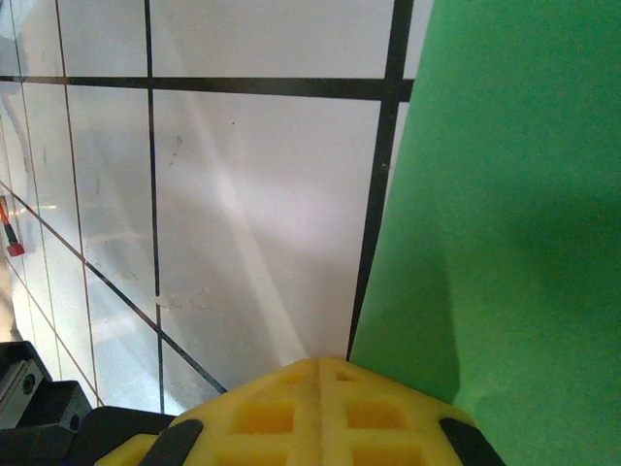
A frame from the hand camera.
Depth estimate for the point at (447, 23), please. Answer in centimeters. 6.1
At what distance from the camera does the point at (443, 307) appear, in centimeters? 7.0
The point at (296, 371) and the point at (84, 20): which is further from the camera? point at (84, 20)
